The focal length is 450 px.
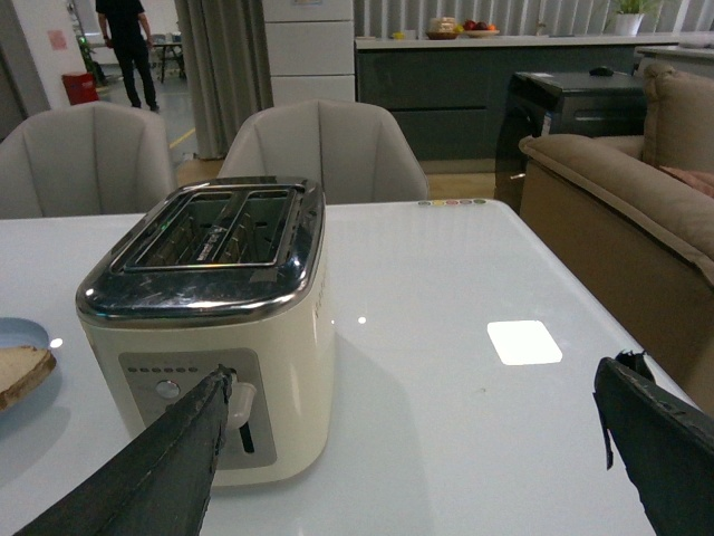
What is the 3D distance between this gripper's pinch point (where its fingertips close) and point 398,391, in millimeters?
372

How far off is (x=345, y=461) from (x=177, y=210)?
0.265 meters

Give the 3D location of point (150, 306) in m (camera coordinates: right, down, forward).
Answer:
(-0.121, 0.019, 0.257)

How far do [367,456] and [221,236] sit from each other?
0.226 m

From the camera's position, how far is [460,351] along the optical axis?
1.671 ft

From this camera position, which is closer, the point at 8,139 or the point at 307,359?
the point at 307,359

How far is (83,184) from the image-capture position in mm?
1086

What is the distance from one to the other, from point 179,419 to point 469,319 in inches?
20.09

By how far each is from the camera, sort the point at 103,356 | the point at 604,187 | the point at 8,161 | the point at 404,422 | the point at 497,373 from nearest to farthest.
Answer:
the point at 103,356 → the point at 404,422 → the point at 497,373 → the point at 8,161 → the point at 604,187

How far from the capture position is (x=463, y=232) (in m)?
0.780

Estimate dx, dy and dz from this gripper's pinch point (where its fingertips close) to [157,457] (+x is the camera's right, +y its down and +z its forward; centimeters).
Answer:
(-4.0, 0.7, -2.9)

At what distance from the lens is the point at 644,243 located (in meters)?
1.110

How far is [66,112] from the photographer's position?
3.471ft

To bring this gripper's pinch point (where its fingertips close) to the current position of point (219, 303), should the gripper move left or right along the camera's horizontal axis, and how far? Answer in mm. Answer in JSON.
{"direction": "left", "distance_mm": 89}

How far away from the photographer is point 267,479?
32.9 centimetres

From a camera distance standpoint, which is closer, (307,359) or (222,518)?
(307,359)

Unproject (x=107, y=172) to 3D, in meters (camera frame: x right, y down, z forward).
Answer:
(-0.609, -0.244, 1.068)

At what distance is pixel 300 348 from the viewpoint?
11.45 inches

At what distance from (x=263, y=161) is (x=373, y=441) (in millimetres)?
804

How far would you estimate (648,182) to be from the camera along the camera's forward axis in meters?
1.172

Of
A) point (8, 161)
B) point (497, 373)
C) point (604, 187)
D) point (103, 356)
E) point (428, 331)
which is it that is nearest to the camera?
point (103, 356)

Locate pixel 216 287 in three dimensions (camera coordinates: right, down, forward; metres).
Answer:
(-0.086, 0.009, 0.269)

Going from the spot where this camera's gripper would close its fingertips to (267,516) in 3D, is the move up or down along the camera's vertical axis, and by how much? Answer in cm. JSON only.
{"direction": "down", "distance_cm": 16.7}

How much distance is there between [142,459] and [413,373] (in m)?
0.427

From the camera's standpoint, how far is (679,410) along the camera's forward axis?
0.078 meters

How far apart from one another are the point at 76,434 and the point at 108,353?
21.7cm

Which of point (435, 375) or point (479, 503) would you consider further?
point (435, 375)
